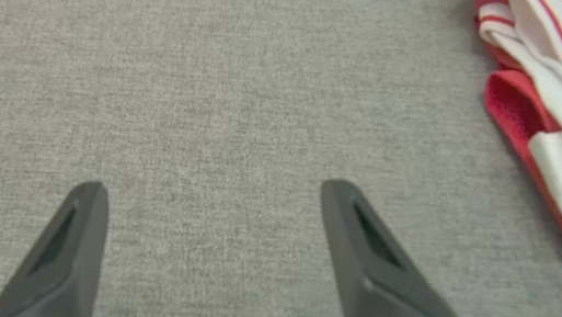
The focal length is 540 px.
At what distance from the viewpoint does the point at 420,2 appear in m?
0.23

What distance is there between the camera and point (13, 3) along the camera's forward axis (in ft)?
0.63

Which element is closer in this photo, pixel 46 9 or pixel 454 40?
pixel 46 9

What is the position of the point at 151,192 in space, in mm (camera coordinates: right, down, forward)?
(-36, 9, 148)

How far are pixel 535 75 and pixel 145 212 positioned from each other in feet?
0.42

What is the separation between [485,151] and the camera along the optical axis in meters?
0.18

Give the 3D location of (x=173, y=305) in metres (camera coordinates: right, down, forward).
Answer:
(-0.027, 0.036, 0.130)

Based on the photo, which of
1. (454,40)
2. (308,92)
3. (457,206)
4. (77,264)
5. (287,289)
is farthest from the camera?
(454,40)

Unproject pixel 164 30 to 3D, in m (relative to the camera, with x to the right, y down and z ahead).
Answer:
(-0.042, -0.047, 0.193)

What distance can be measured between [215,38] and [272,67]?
0.080 ft

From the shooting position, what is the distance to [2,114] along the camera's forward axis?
0.16m

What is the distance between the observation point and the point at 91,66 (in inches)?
6.89

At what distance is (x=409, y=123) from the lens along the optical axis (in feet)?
0.59

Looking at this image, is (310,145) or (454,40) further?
(454,40)

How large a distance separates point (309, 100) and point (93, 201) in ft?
0.33

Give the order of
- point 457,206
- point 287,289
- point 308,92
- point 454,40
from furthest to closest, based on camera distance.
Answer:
point 454,40
point 308,92
point 457,206
point 287,289

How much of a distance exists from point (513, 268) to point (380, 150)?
0.161ft

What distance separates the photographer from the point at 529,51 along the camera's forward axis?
188 millimetres

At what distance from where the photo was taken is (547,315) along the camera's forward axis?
0.14m

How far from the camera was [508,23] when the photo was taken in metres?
0.20

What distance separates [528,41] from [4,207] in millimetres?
174

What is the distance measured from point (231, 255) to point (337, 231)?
0.171 ft

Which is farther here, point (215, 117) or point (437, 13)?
point (437, 13)
